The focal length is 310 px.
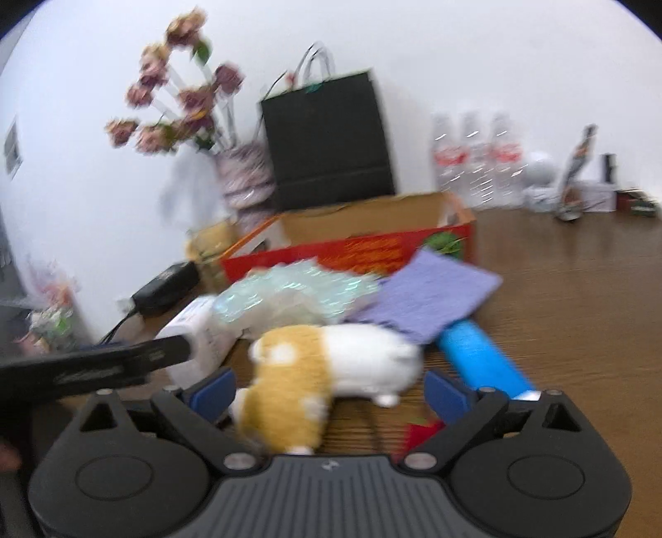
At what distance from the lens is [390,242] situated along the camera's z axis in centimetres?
34.3

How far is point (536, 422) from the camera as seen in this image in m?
0.063

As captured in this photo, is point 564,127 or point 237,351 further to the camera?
point 564,127

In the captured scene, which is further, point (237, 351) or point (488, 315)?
point (237, 351)

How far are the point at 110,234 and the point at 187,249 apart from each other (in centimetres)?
65.7

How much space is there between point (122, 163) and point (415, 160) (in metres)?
0.952

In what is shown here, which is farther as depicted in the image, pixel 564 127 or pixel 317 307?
pixel 564 127

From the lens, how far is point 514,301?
0.290 meters

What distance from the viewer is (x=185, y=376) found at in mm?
264

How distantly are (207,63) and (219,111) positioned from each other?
25.8 centimetres

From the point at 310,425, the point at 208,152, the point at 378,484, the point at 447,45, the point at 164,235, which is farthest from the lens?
the point at 164,235

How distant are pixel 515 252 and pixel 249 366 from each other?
15.29 inches

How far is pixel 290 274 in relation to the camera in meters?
0.245

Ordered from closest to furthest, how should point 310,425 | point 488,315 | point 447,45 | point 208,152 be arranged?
point 310,425, point 488,315, point 447,45, point 208,152

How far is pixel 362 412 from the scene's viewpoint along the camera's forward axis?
21.5 centimetres

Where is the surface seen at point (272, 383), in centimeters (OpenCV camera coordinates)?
(-3.7, 5.4, 18.6)

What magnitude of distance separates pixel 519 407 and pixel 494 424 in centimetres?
1.4

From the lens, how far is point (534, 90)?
1.497 feet

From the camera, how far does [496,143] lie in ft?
1.742

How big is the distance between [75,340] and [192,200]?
52.34 inches

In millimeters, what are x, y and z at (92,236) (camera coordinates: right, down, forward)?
(-1036, -266, 1015)

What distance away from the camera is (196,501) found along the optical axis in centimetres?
4.1

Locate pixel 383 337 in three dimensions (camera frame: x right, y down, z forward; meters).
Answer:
(0.036, 0.028, 0.211)
